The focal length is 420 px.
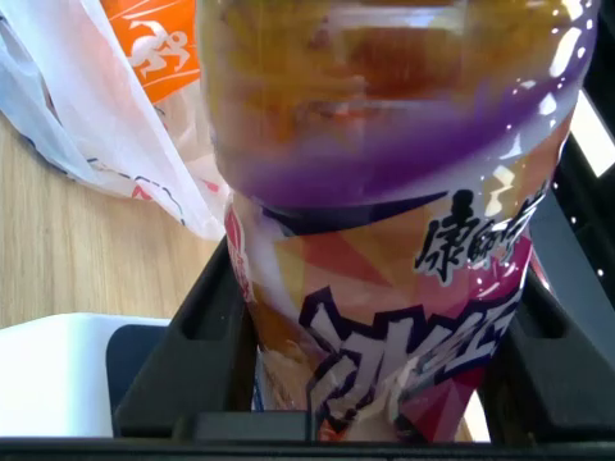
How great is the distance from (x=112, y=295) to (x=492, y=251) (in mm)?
209

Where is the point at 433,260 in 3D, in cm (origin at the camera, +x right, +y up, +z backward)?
(2.0, -0.5, -6.6)

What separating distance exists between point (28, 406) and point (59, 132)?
14.2 centimetres

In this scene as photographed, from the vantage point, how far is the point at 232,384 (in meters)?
0.073

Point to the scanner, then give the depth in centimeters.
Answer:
[23, 384], 11.4 centimeters

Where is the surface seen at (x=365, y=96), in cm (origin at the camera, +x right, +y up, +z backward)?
(0.8, 1.7, -5.5)

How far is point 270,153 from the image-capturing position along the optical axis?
0.062 metres

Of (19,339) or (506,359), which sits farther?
(19,339)

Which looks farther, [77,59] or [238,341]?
[77,59]

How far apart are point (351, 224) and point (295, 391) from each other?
4.3 cm

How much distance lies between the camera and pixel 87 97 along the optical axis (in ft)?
0.682

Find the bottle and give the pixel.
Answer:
[395,179]

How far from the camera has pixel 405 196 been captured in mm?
60

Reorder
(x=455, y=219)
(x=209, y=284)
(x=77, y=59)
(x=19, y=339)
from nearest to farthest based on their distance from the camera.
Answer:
(x=455, y=219)
(x=209, y=284)
(x=19, y=339)
(x=77, y=59)

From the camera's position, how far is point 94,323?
0.124 metres

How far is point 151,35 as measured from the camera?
225 millimetres

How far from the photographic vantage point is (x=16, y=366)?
0.116 m

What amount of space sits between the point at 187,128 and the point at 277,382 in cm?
24.6

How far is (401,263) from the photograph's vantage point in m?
0.066
